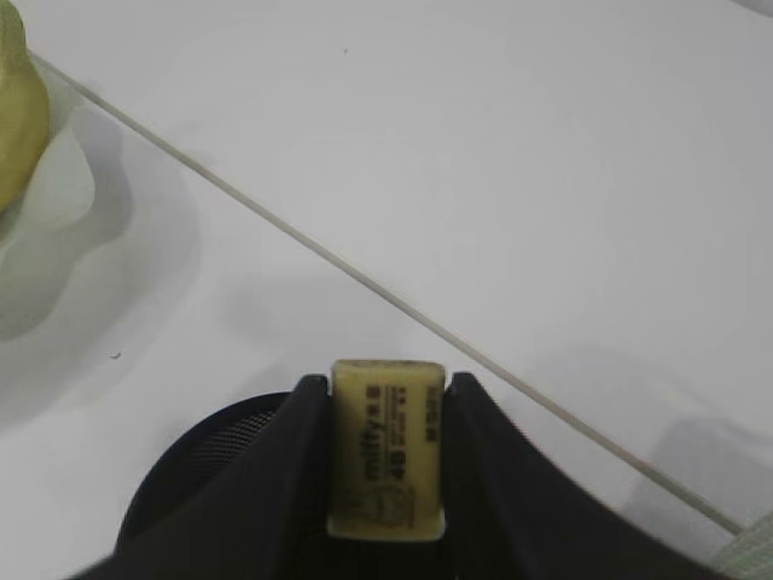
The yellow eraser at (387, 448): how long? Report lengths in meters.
0.033 m

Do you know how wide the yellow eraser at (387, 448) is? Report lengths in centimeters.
2.0 cm

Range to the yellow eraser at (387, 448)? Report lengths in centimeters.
11.0 cm

